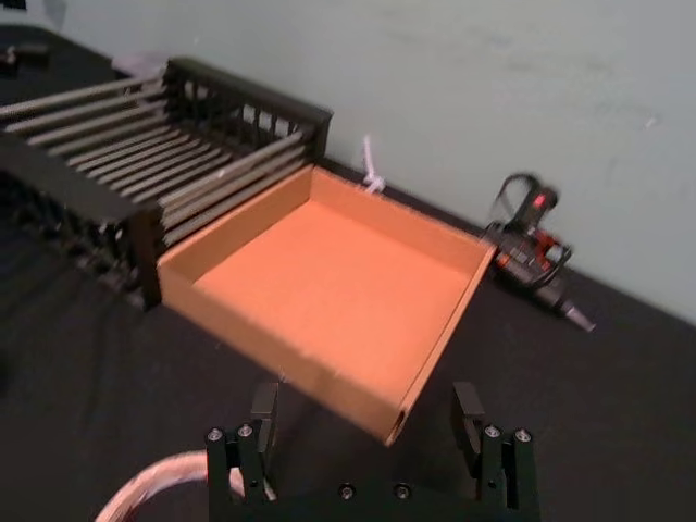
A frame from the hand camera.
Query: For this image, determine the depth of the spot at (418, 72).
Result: 0.446 m
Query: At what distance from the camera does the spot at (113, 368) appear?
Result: 0.275 m
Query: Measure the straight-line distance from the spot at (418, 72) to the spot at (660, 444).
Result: 0.390 m
